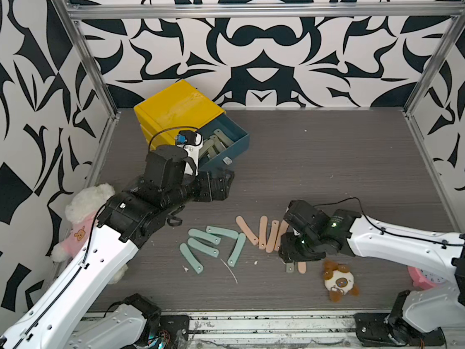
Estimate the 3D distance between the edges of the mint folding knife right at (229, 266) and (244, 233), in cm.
9.7
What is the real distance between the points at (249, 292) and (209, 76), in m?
0.729
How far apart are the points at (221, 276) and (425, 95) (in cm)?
97.4
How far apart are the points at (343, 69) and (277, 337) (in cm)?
87.3
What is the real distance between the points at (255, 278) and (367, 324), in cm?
29.1
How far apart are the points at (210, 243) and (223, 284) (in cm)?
11.4
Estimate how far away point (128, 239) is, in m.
0.462
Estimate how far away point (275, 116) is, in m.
1.270
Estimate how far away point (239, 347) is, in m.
0.741
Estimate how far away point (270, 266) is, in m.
0.858
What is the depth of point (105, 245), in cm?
45.5
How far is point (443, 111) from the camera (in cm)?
107.3
